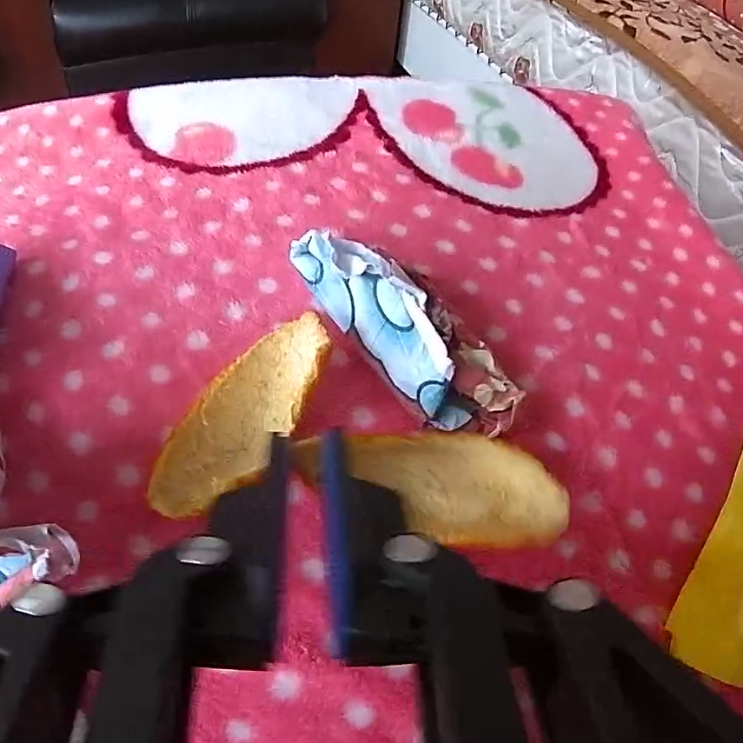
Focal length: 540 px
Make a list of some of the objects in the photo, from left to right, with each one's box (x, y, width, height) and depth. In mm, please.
- orange peel: [148, 311, 183, 207], 134 mm
- crumpled blue paper: [289, 229, 184, 201], 154 mm
- orange peel: [291, 432, 278, 115], 128 mm

